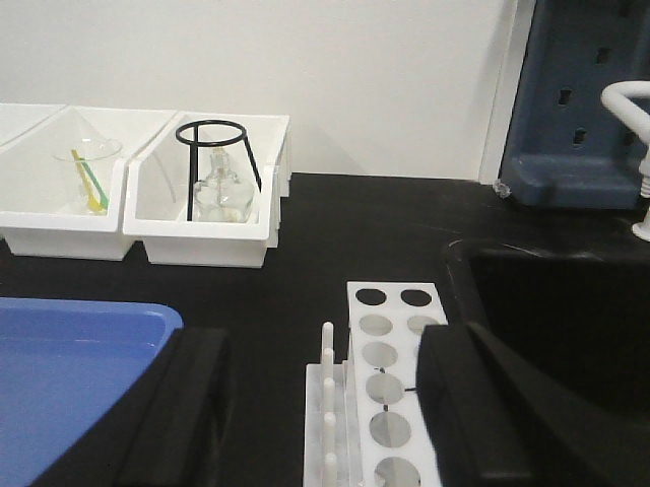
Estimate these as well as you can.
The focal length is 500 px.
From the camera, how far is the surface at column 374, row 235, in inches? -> Roughly 25.2 inches from the viewpoint.
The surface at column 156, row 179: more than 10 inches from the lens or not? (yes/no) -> yes
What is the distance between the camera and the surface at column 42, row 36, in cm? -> Approximately 71.4 centimeters.
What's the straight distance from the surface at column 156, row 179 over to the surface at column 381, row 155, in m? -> Best guess: 0.348 meters.
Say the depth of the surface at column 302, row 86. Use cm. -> It's about 73.4 centimeters away.
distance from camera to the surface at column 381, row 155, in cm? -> Roughly 78.3 centimeters.
